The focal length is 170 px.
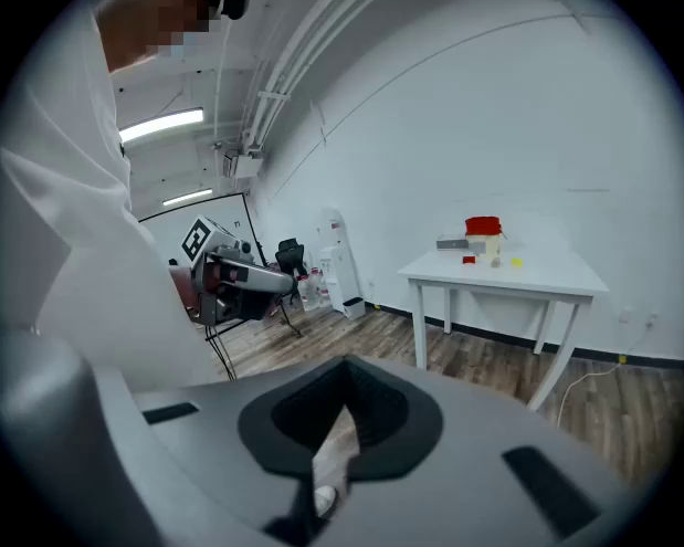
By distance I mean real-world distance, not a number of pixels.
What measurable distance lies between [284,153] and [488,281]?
313.7cm

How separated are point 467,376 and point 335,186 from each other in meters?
2.112

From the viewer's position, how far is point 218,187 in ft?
10.890

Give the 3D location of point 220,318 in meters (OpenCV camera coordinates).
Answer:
(-0.182, 0.068, 0.213)

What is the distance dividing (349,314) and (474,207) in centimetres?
150.3

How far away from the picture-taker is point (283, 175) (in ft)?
8.573

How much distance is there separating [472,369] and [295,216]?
2.995 meters

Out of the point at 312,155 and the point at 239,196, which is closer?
the point at 239,196

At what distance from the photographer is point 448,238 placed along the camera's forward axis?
3.239ft

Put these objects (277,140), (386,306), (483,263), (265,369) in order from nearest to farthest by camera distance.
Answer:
(483,263) → (265,369) → (386,306) → (277,140)

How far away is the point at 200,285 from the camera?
19.9 cm

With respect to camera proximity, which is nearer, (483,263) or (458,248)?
(483,263)

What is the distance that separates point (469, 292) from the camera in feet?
3.427

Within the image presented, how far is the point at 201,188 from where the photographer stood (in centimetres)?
300.8

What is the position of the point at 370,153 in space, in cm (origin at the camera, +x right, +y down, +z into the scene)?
(25.2, -106.6, 127.3)

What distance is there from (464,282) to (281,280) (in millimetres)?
656

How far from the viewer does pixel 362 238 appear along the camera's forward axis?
5.722ft

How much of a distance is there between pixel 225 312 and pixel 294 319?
211.6 centimetres

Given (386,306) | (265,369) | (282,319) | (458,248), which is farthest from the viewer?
(282,319)

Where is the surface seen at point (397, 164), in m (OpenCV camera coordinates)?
(0.437, -0.870, 1.146)

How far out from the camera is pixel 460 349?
3.368 feet

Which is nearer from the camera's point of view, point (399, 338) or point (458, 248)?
point (458, 248)

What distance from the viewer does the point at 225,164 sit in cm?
247.6
